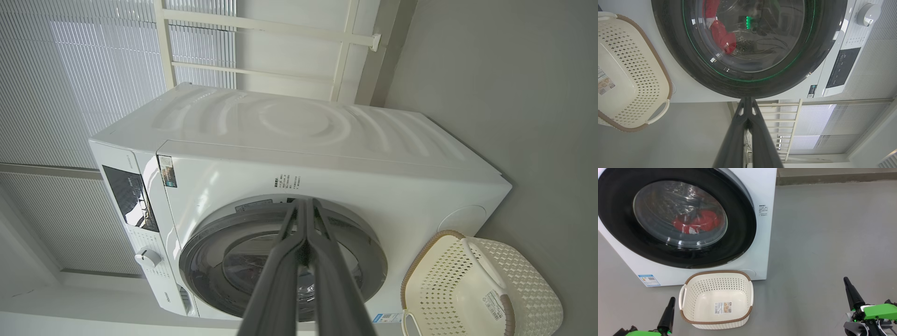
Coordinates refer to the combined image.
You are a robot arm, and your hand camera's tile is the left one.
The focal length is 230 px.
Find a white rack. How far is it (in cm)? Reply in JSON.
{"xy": [262, 27], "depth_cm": 107.4}
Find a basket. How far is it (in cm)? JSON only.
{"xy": [448, 280], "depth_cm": 57.4}
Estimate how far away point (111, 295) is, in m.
2.061
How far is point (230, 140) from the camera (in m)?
0.441
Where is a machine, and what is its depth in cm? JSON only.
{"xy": [303, 126], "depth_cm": 54.7}
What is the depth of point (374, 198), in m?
0.443
